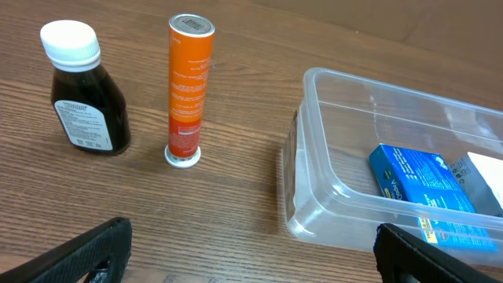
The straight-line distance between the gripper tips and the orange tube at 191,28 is 12.0 centimetres.
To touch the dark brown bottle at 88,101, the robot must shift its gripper 11.8 centimetres to the left, 1.8 centimetres up and 10.6 centimetres forward.
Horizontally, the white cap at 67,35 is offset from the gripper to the left.
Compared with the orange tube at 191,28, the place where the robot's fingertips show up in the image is lower.
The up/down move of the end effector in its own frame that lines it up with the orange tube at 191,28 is 6.6 centimetres up.
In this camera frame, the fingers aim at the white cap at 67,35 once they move up.
